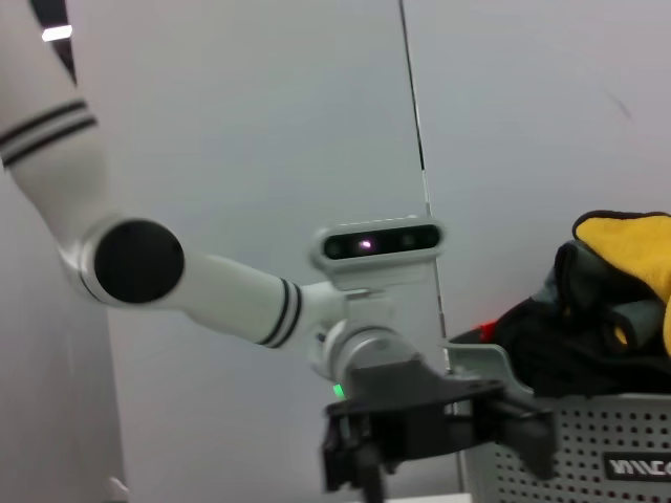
How far is pixel <327, 101> from pixel <256, 424>? Report lengths in centimeters. Just the number.

38.6

the spot at <588, 440> further from lens than pixel <256, 424>
(yes/no)

No

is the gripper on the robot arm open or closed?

it looks open

which is deeper pixel <196, 457> or the spot at <630, 245>

pixel <196, 457>

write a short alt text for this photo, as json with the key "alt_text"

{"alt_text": "a white robot arm with a camera and a blurry dark gripper, beside a grey perforated basket piled with black and yellow fabric"}

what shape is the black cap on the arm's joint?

round, like a disc

How far apart are the spot at <588, 440> and the spot at <630, 245> in real space, point to point? Report lengths in centimeters. Just the number.

15.3

